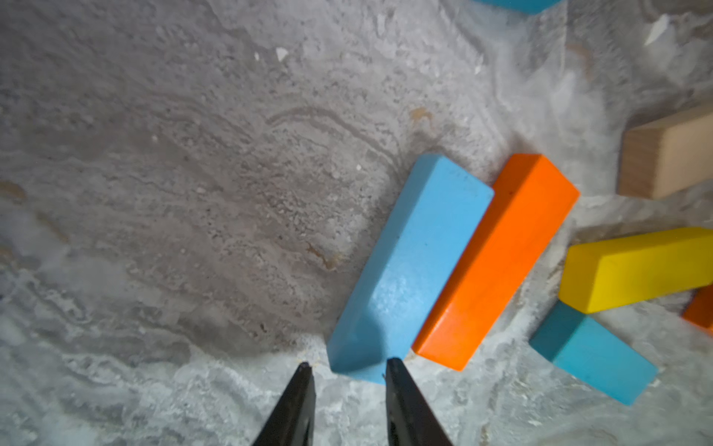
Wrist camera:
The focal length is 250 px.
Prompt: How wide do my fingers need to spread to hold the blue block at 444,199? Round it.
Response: The blue block at 444,199: about 3 centimeters.

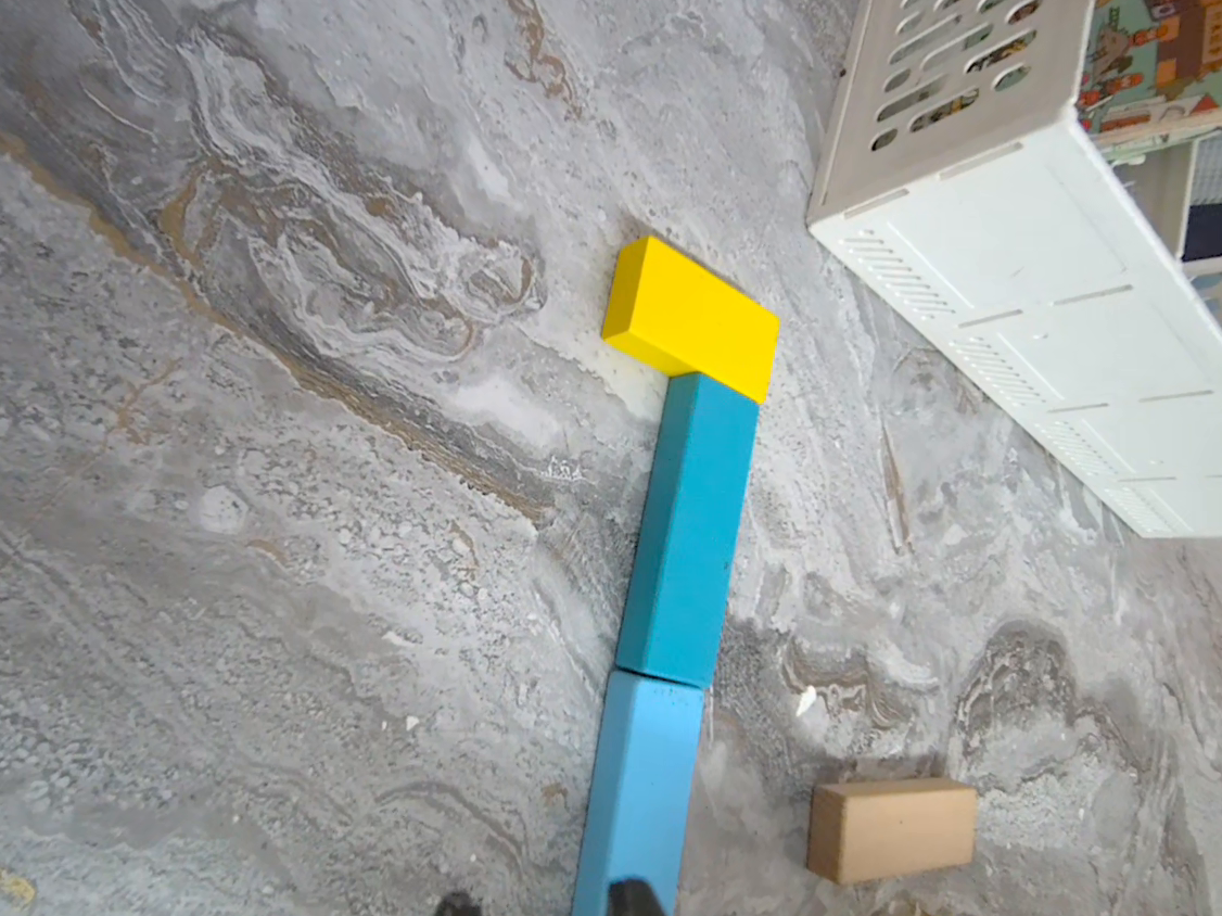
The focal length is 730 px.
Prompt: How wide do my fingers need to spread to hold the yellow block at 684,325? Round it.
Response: The yellow block at 684,325: about 3 centimeters.

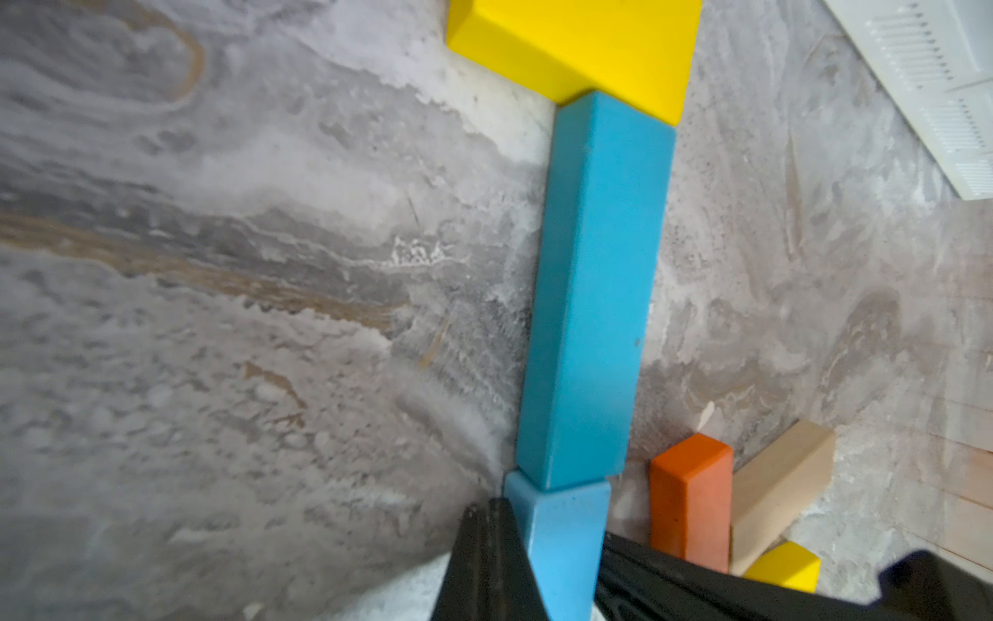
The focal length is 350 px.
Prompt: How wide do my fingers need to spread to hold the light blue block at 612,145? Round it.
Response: The light blue block at 612,145: about 3 centimeters.

